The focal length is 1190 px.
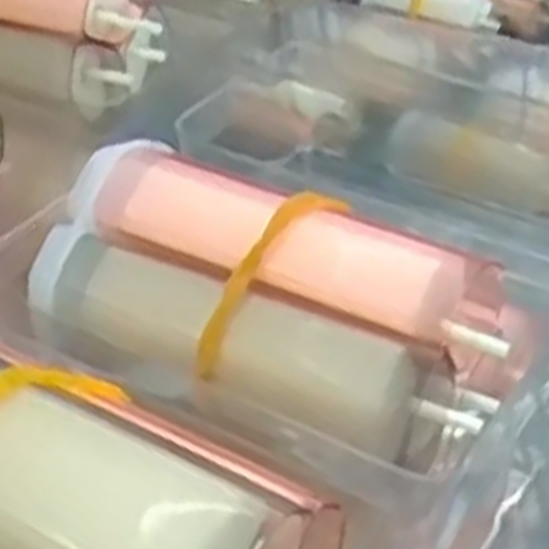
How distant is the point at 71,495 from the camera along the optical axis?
13.7cm

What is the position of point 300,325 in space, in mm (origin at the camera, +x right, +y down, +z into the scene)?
(4, 7, 166)

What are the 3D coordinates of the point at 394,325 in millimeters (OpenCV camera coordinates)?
(16, 7, 162)

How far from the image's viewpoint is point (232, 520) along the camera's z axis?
5.17 inches

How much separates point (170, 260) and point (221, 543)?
0.184ft

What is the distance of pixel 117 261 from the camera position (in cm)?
17.9

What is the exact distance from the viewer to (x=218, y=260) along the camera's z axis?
0.174 m

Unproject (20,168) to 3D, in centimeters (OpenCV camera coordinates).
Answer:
(-5.8, -2.4, 27.3)

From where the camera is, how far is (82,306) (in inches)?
7.08

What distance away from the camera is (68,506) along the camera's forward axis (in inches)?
5.37

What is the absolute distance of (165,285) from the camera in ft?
0.577

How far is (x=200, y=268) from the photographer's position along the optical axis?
0.174 metres

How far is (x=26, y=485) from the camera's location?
0.453ft

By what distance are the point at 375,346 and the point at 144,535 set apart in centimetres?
4.4

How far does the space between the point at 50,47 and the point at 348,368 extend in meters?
0.117

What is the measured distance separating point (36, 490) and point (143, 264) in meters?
0.049
